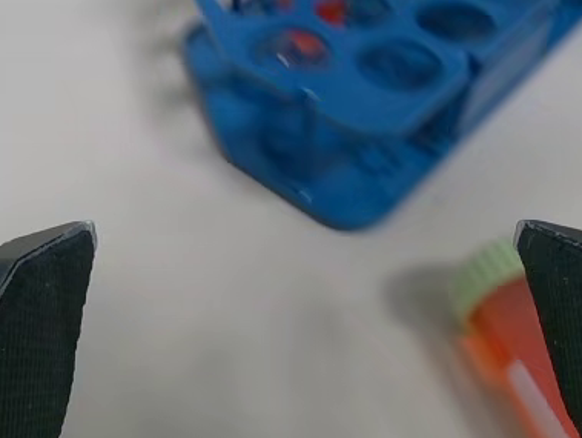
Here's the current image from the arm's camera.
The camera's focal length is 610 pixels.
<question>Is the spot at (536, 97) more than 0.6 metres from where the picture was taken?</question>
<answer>nope</answer>
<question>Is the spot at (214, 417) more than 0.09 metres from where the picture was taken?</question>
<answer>yep</answer>
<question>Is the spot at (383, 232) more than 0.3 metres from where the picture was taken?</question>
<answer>nope</answer>
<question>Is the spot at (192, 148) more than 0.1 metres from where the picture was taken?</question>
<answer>yep</answer>
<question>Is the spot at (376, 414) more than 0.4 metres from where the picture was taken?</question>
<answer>nope</answer>
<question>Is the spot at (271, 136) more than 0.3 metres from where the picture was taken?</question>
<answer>nope</answer>
